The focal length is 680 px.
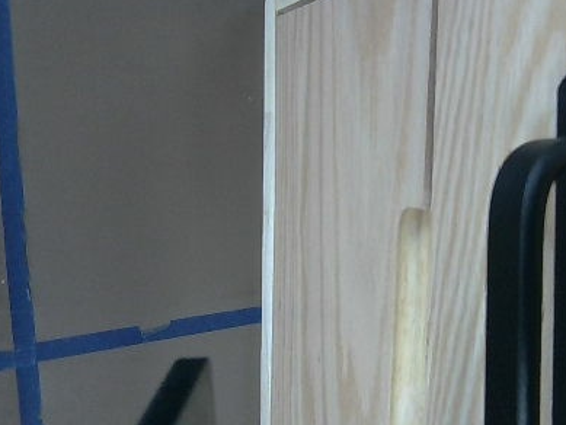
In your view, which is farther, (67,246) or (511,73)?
(67,246)

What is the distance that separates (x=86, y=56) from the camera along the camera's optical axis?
0.35 m

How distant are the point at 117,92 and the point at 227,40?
0.07m

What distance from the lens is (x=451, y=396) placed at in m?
0.23

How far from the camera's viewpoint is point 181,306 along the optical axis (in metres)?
0.38

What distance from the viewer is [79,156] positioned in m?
0.35

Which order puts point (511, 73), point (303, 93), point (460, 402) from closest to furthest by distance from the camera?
point (511, 73), point (460, 402), point (303, 93)

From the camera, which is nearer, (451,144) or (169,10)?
(451,144)

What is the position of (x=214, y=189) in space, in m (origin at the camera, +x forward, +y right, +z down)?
(0.383, -0.037, -0.012)

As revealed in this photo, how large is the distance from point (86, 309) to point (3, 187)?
0.238 feet

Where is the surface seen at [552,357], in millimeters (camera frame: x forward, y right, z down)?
(176, 72, 39)

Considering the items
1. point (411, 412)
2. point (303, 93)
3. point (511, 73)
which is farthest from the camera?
point (303, 93)

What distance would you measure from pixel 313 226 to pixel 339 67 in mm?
78

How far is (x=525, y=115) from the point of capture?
0.639ft

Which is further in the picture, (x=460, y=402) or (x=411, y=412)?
(x=411, y=412)

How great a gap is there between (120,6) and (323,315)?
0.606 feet

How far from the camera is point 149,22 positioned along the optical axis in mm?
360

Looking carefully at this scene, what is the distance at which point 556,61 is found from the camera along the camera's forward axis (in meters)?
0.18

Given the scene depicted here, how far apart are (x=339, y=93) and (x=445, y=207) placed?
0.307ft

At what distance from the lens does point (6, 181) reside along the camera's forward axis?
34.4 cm

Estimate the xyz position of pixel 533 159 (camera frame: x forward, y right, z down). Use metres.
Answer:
(0.152, 0.058, -0.012)

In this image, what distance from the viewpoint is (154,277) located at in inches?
14.76

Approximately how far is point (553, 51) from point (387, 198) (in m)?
0.10
